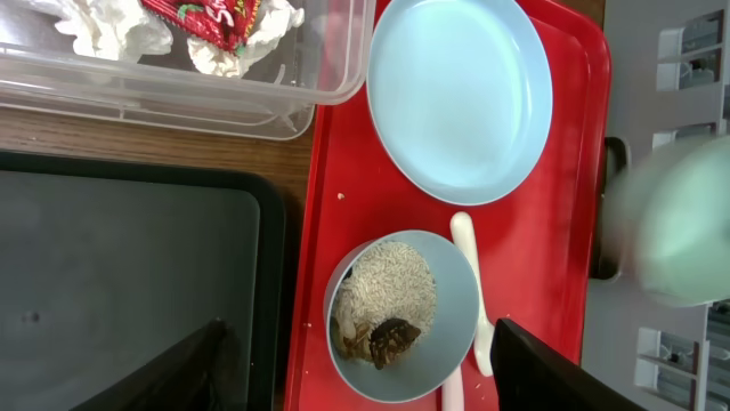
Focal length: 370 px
- The black tray at (259, 388) left of the gripper?
(A) No (B) Yes
- (B) Yes
- How far am I from the red tray at (366, 204), measured at the fingertips?
(A) 196 mm (B) 301 mm (C) 463 mm (D) 127 mm
- (A) 196 mm
- What's the depth to the black tray at (259, 388)?
(A) 163 mm (B) 250 mm (C) 70 mm (D) 107 mm
- (B) 250 mm
